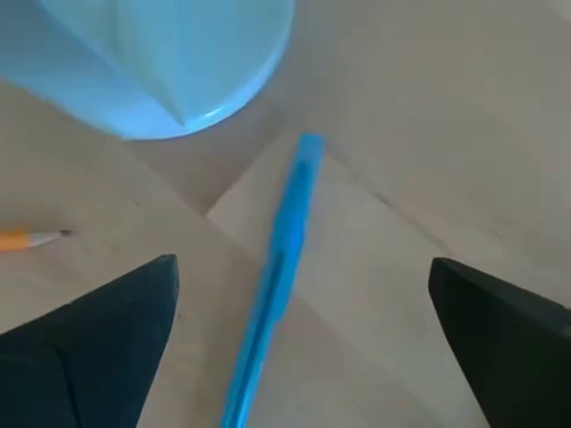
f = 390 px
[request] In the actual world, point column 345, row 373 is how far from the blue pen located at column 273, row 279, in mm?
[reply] ~42 mm
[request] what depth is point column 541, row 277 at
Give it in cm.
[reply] Close to 13.7 cm.
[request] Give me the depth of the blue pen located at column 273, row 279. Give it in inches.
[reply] Its depth is about 5.4 in.
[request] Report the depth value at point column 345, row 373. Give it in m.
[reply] The camera is 0.137 m from point column 345, row 373.
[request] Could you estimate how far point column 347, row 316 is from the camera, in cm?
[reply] 13.8 cm from the camera.
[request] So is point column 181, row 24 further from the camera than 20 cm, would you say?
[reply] No.
